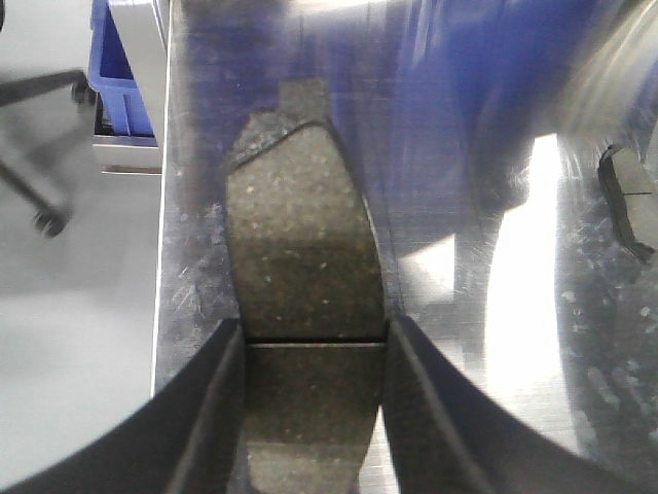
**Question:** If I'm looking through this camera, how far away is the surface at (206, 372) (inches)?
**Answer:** 3.6 in

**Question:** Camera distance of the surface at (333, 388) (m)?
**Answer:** 0.117 m

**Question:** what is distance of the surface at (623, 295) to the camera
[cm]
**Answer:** 42.6 cm

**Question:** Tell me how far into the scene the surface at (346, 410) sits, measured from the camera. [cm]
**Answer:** 11.9 cm

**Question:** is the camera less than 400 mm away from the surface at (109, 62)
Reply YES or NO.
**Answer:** NO

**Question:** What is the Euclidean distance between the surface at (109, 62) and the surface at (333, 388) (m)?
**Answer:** 0.888 m

